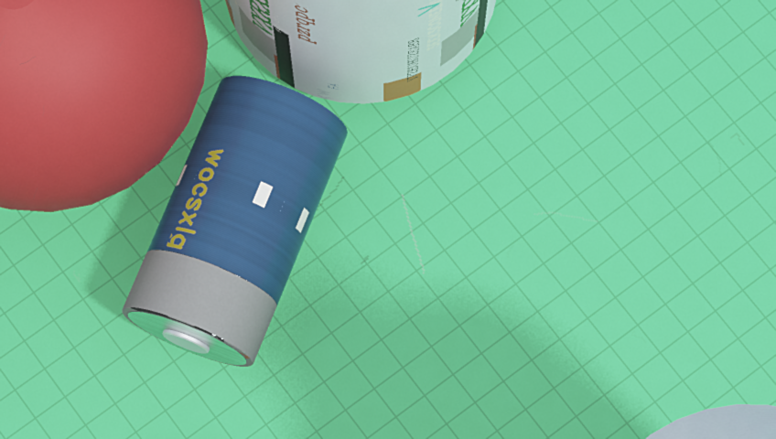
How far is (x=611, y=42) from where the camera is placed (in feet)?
1.78

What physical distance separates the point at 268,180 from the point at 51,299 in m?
0.07

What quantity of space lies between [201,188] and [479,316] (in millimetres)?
76

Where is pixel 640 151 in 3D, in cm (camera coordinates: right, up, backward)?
(6.2, 1.7, -53.6)

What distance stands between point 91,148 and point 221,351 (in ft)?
0.19

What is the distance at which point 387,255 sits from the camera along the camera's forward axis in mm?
528

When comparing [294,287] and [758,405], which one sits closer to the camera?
[758,405]

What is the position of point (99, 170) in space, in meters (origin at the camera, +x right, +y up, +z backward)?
(-0.065, 0.011, -0.487)

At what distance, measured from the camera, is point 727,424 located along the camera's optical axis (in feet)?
1.30

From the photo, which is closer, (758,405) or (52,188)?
(758,405)

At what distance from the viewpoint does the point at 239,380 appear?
0.52 metres

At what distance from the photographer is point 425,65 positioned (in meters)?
0.52

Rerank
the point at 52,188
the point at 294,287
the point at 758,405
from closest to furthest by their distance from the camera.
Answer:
1. the point at 758,405
2. the point at 52,188
3. the point at 294,287

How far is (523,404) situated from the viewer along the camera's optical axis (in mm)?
518

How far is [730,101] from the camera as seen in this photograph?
1.771 ft

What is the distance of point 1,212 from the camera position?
0.53 meters

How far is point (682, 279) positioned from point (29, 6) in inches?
6.70
